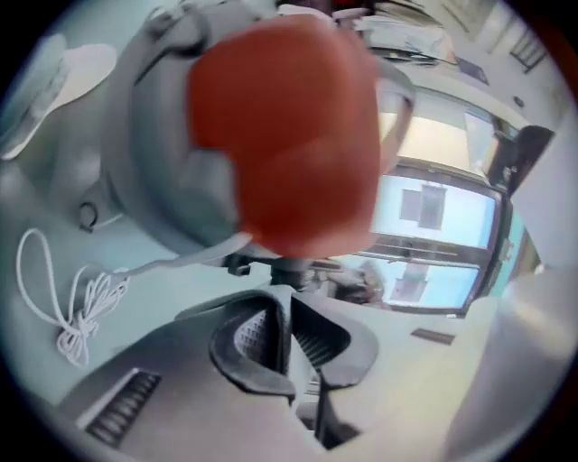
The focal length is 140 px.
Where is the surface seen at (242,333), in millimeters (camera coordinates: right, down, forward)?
(-26, 58, 63)

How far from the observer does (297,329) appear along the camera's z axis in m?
0.09

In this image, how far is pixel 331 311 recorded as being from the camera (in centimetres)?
7.3

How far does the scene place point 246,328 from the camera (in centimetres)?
6.5

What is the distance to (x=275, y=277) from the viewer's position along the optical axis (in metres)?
0.17

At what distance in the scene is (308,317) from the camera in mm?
78

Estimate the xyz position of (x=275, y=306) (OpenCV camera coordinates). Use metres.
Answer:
(-0.009, 0.053, 0.086)

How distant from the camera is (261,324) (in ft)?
0.25

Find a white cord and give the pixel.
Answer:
(72,316)

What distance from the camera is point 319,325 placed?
0.232ft

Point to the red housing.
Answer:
[289, 135]

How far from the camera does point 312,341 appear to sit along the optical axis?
0.244ft
